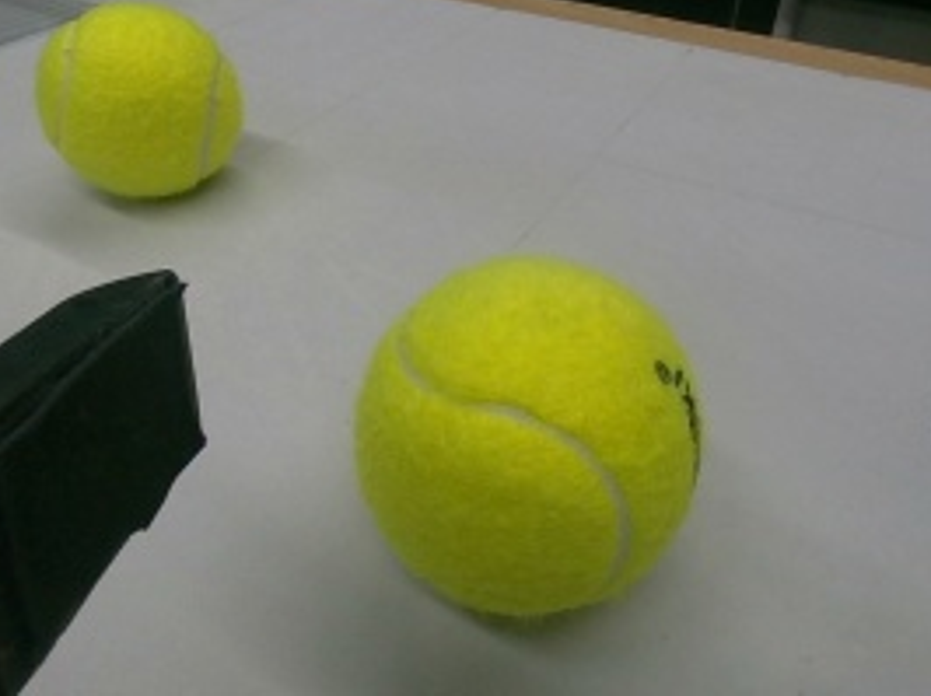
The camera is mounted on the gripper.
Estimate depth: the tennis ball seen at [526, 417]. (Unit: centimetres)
Roughly 11.7 centimetres from the viewpoint.

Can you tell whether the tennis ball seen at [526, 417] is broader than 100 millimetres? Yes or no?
No

